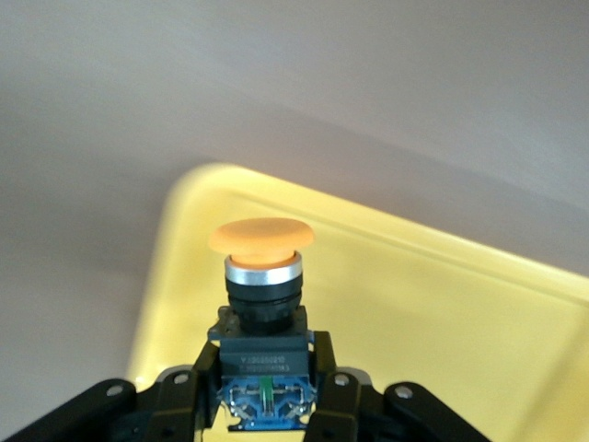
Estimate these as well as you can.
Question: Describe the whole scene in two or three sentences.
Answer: Two black gripper fingers hold a push-button switch with a rounded orange cap, a silver ring and a dark body with a clear bluish base. Behind it is a yellow tray with rounded corners, resting on a plain grey surface.

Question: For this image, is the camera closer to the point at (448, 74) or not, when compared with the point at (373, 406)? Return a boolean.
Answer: false

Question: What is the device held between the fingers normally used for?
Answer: It is pressed by hand to switch an electrical circuit, such as to start or stop a machine.

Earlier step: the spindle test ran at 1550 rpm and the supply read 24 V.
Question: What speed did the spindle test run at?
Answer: The spindle test ran at 1550 rpm.

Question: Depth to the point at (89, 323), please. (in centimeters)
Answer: 26.1 centimeters

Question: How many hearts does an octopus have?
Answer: Three hearts

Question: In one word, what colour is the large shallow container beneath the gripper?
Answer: Yellow

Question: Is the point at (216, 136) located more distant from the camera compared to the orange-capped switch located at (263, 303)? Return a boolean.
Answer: true

